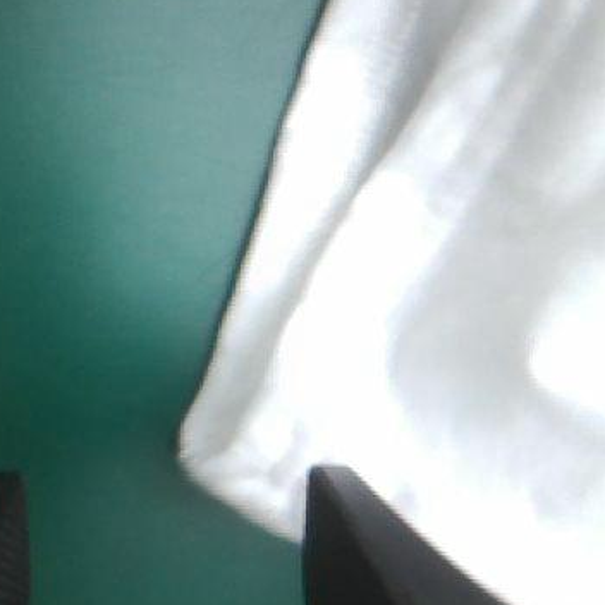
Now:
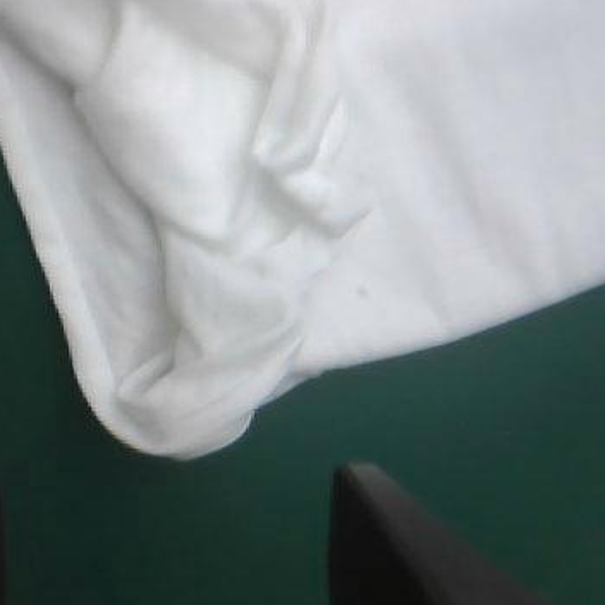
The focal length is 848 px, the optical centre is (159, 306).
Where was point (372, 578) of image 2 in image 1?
on the gripper
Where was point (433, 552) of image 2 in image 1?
on the gripper
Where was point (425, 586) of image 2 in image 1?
on the gripper
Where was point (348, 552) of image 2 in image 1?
on the gripper
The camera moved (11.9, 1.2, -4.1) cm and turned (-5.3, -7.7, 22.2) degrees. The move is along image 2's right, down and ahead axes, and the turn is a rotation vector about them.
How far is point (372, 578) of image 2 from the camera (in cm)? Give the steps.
In image 1: it moves with the camera, so can't triangulate
Depth by eye ≈ 9.9 cm
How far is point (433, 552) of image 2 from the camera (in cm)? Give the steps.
In image 1: it moves with the camera, so can't triangulate
Depth by eye ≈ 9.1 cm
